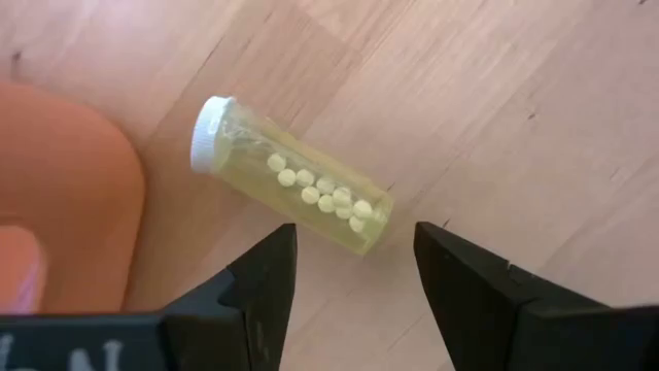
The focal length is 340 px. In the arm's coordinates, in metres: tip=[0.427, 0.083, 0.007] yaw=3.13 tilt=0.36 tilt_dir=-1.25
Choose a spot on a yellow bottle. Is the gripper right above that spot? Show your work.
Yellow bottle: at (293, 190)
Where the gripper would land: (360, 241)
Offset right in the picture ≈ -0.021 m
Offset up in the picture ≈ 0.018 m
Picture right, in the arm's axes = (cos(yaw), sin(yaw)) = (cos(3.13), sin(3.13)) = (-1.000, 0.012)
Picture up, in the arm's axes = (-sin(yaw), cos(yaw)) = (-0.012, -1.000)
Move = offset right · picture right + offset up · picture up = -0.021 · (-1.000, 0.012) + 0.018 · (-0.012, -1.000) = (0.021, -0.018) m
Target = tip + move = (0.427, 0.083) + (0.021, -0.018) = (0.448, 0.065) m
Length of the move = √(0.021² + (-0.018)²) = 0.028 m
Lined up (within 0.02 m)? 0.028 ≥ 0.02, so no
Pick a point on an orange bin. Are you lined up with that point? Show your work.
Orange bin: at (62, 196)
Where the gripper would land: (360, 241)
Offset right in the picture ≈ -0.074 m
Offset up in the picture ≈ 0.017 m
Picture right, in the arm's axes = (cos(yaw), sin(yaw)) = (cos(3.13), sin(3.13)) = (-1.000, 0.012)
Picture up, in the arm's axes = (-sin(yaw), cos(yaw)) = (-0.012, -1.000)
Move = offset right · picture right + offset up · picture up = -0.074 · (-1.000, 0.012) + 0.017 · (-0.012, -1.000) = (0.074, -0.018) m
Target = tip + move = (0.427, 0.083) + (0.074, -0.018) = (0.501, 0.065) m
Length of the move = √(0.074² + (-0.018)²) = 0.076 m
Lined up (within 0.02 m)? 0.076 ≥ 0.02, so no
